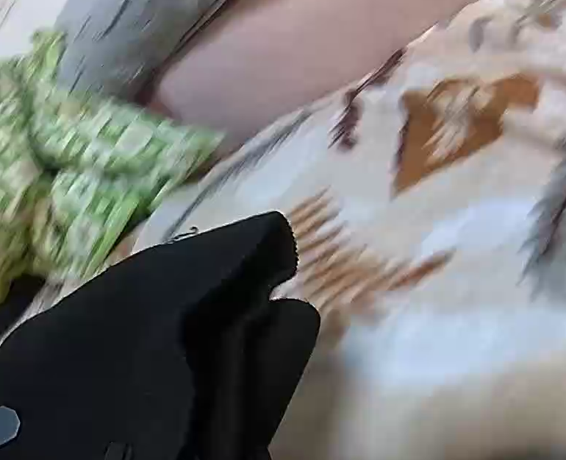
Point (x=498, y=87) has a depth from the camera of 11.3 inches.
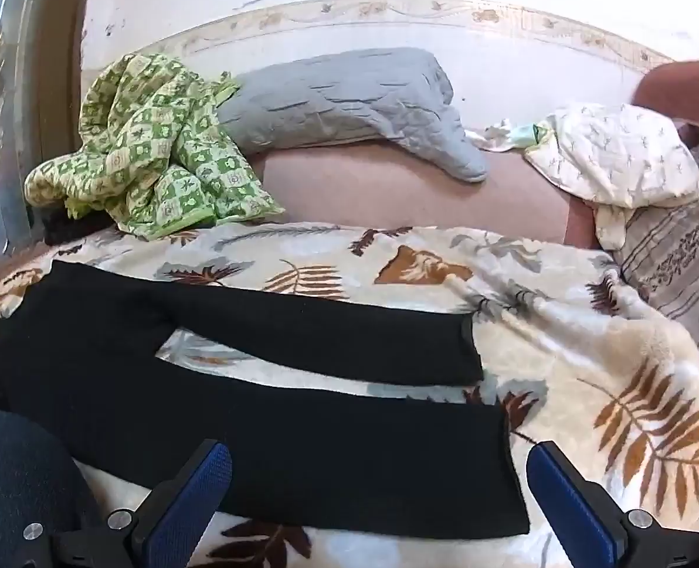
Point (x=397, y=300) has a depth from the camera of 16.1 inches.
